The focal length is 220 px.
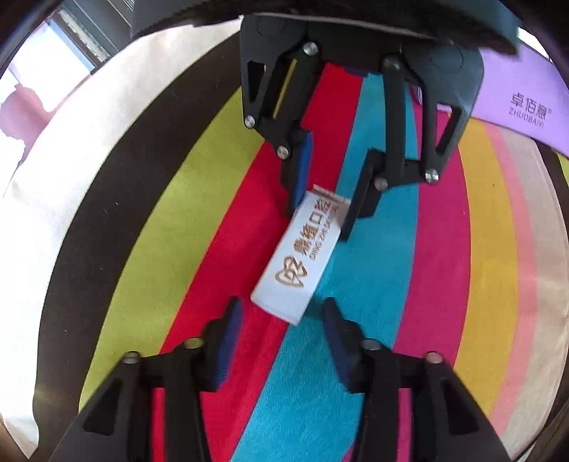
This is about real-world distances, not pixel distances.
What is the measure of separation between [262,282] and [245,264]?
0.84 inches

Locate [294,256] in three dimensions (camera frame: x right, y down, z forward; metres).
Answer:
(0.008, 0.007, 0.133)

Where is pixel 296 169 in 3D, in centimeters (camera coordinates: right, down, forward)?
(0.9, -4.3, 11.9)

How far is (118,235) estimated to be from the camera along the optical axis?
141mm

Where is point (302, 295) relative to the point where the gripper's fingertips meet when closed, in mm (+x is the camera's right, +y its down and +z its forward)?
(13, -5, -3)

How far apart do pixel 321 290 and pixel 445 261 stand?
0.306 feet

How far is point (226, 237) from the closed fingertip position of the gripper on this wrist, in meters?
0.060

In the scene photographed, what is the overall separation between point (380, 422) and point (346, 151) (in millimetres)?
174

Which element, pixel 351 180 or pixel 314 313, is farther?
pixel 351 180

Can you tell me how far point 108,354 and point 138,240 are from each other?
0.104 meters

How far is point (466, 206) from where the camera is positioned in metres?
0.131

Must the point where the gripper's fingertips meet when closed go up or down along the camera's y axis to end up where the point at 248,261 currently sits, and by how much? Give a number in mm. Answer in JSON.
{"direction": "up", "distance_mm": 24}

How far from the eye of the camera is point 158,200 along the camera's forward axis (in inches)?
6.49

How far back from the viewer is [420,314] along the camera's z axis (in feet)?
0.384

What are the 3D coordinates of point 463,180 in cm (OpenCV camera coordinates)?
(16.1, -5.7, 13.8)

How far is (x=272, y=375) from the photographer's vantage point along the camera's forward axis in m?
0.121

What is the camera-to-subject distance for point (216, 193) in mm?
165

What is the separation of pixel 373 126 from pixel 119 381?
24.0 cm

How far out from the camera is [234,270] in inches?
5.71

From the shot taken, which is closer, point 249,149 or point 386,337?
point 386,337

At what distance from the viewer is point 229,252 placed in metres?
0.149

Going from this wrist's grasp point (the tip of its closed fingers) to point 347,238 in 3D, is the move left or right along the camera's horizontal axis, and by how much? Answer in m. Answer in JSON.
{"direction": "right", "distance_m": 0.042}

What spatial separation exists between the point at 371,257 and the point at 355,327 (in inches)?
2.25

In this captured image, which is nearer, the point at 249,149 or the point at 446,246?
the point at 446,246

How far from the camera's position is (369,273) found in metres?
0.131
